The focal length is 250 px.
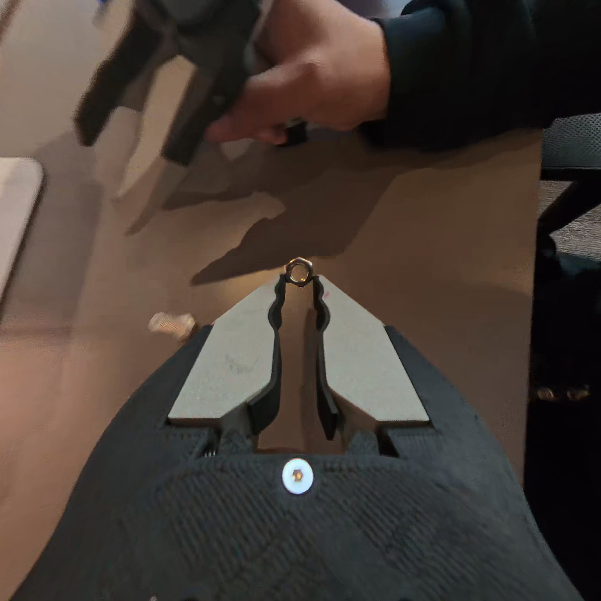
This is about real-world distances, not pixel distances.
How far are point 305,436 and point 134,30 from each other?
0.836ft

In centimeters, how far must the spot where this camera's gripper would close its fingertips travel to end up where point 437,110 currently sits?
14.6

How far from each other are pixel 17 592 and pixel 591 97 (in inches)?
13.29

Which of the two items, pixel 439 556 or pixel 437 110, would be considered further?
pixel 437 110

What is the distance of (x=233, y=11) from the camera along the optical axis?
0.324ft

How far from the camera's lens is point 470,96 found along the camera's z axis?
0.541 ft

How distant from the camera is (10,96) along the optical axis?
0.28 m

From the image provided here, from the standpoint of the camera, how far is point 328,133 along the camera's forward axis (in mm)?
221

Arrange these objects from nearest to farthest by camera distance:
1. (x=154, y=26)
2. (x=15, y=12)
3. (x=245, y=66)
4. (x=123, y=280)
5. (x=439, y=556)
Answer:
(x=439, y=556), (x=245, y=66), (x=154, y=26), (x=123, y=280), (x=15, y=12)

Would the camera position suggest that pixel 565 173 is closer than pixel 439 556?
No

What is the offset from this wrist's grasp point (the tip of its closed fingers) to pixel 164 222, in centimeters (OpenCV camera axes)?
(-12.0, -5.4, 7.1)

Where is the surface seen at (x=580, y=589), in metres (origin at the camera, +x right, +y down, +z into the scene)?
(0.265, 0.273, 0.238)

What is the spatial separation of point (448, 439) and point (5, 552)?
31.6 centimetres

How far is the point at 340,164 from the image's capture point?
213 mm

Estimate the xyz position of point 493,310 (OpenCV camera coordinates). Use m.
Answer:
(0.134, 0.007, 0.175)

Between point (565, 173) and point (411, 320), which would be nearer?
point (411, 320)

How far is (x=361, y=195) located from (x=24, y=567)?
37.0cm

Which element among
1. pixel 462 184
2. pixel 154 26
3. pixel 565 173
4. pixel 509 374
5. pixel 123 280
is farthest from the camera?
pixel 565 173

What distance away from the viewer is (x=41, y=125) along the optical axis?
26.6 centimetres

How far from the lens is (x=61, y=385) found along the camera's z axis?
20.5cm

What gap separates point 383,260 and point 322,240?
5.0cm

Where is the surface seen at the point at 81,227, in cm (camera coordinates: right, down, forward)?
(-20.3, -6.8, 23.4)

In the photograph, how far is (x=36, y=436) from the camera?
0.20 m

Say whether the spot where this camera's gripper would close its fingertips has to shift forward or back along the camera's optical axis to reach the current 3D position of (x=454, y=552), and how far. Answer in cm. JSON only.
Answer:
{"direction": "back", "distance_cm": 11.2}

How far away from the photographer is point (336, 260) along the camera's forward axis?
19.7 centimetres

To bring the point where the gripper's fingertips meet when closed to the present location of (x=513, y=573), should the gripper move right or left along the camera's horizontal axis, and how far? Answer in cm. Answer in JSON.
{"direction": "right", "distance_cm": 3.3}

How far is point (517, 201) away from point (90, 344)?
0.35 m
